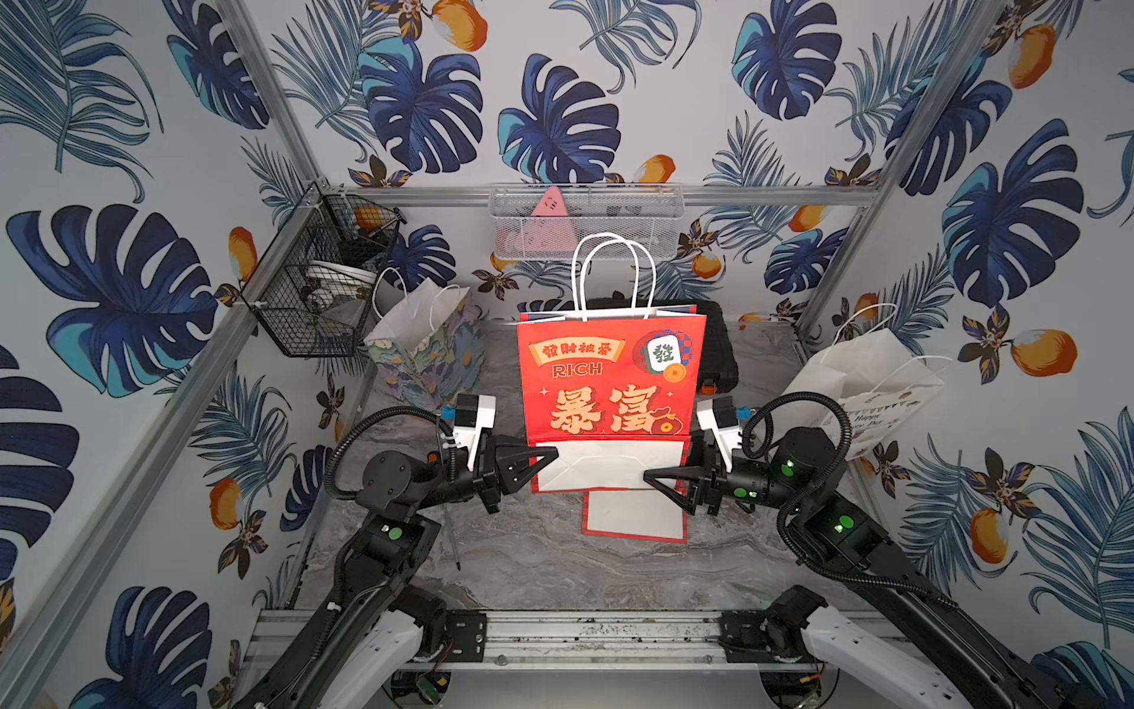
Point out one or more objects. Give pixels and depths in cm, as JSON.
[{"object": "orange handled screwdriver", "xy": [447, 513], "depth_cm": 90.6}]
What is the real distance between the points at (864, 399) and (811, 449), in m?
0.362
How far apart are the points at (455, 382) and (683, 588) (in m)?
0.630
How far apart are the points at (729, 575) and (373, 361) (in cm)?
80.7
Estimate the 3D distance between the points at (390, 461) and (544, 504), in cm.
47.5
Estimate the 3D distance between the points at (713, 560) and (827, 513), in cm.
36.6
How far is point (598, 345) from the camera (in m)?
0.497
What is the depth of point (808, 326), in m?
1.229
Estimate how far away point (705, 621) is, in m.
0.788
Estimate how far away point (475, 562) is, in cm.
84.7
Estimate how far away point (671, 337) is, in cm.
49.3
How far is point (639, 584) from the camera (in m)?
0.821
